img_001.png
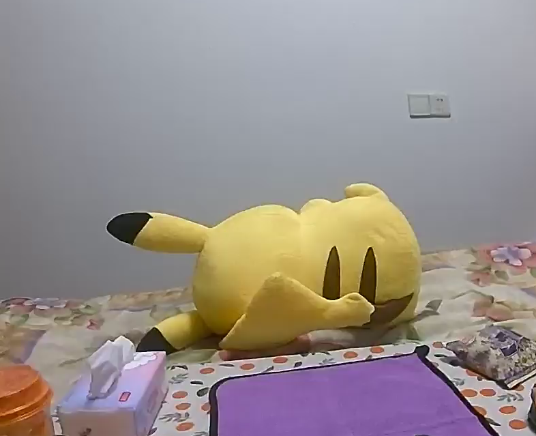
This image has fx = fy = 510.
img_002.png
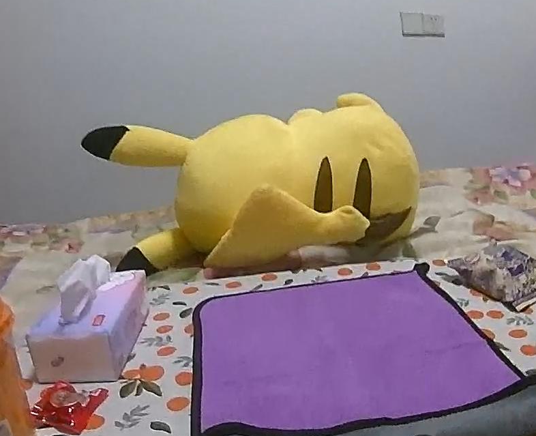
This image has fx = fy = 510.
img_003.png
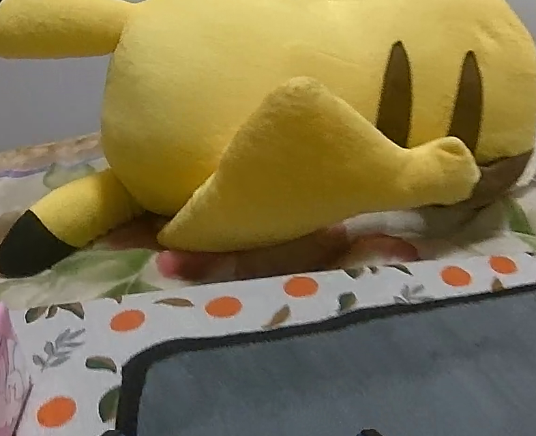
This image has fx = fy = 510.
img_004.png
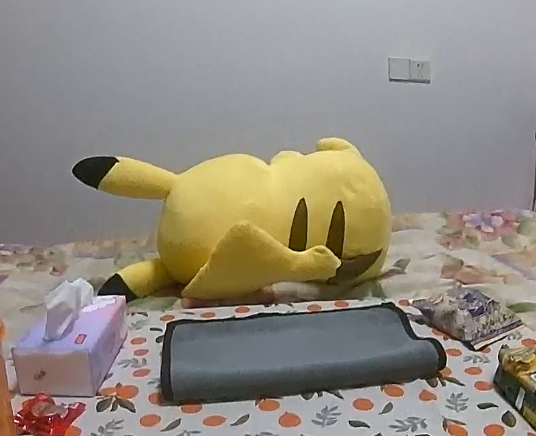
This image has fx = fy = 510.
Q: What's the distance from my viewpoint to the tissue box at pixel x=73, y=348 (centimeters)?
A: 47 centimetres or so.
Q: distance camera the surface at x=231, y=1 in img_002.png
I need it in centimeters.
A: Close to 170 centimetres.
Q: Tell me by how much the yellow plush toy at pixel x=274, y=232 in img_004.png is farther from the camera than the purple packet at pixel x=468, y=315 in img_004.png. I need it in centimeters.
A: Close to 19 centimetres.
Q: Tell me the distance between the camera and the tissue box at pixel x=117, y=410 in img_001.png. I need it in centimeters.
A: 48 centimetres.
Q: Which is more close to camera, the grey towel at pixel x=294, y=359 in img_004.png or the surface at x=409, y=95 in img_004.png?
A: Looks like the grey towel at pixel x=294, y=359 in img_004.png.
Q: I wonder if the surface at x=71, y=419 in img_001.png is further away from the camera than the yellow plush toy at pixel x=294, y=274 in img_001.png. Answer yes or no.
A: no
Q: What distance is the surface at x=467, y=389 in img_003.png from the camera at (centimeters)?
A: The surface at x=467, y=389 in img_003.png sits about 21 centimetres away.
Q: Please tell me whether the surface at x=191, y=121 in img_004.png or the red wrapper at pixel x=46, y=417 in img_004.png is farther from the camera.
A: The more distant is the surface at x=191, y=121 in img_004.png.
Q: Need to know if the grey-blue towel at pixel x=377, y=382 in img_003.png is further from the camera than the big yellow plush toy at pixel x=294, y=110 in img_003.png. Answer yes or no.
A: no
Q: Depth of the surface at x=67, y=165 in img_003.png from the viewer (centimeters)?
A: It's about 61 centimetres away.
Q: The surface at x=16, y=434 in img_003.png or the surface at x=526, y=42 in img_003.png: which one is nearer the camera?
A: The surface at x=16, y=434 in img_003.png is in front.
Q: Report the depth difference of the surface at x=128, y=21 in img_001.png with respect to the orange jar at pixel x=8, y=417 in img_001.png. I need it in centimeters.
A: 145 centimetres farther.
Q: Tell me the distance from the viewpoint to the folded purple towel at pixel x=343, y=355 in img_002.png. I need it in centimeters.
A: The depth is 47 centimetres.
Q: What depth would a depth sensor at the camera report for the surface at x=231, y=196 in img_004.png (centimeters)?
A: Around 79 centimetres.
